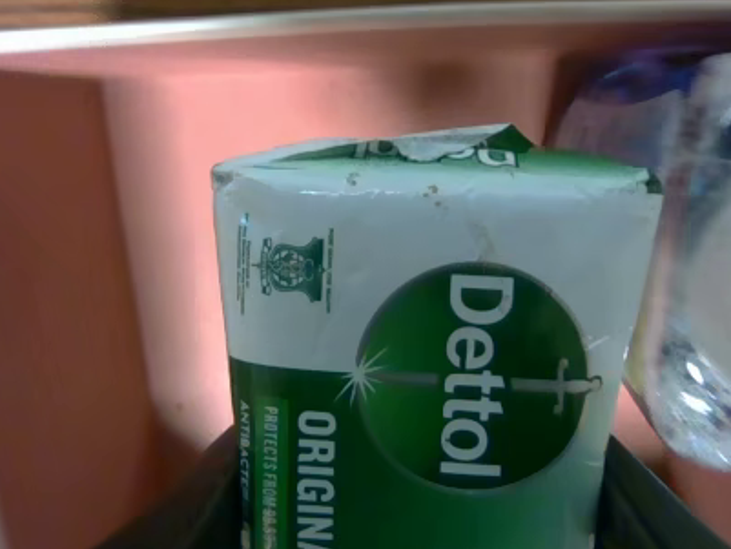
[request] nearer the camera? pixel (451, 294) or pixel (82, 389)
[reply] pixel (451, 294)
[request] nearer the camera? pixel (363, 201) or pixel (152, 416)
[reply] pixel (363, 201)
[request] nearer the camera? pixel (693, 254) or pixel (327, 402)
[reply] pixel (327, 402)
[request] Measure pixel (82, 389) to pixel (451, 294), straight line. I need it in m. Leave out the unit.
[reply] 0.153
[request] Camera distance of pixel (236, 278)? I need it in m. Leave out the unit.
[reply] 0.068
